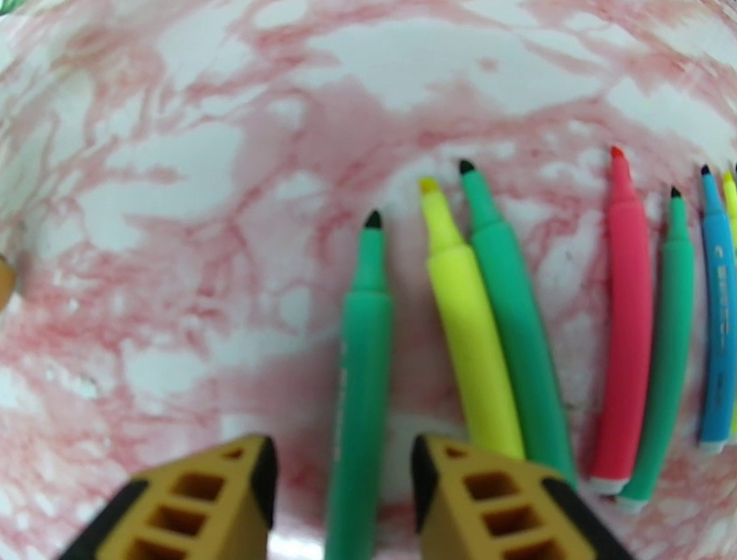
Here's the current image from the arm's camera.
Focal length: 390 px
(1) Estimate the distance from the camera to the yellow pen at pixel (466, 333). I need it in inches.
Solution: Approx. 4.2 inches
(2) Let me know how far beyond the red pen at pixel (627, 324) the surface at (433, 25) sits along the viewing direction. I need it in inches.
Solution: Approx. 1.6 inches
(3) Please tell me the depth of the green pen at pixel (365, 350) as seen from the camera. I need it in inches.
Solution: Approx. 4.2 inches
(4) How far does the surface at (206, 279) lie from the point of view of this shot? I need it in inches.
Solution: Approx. 5.0 inches
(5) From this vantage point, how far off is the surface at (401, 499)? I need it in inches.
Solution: Approx. 4.3 inches
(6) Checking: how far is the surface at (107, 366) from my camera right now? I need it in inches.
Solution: Approx. 4.9 inches
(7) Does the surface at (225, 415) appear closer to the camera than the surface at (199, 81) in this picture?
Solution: Yes
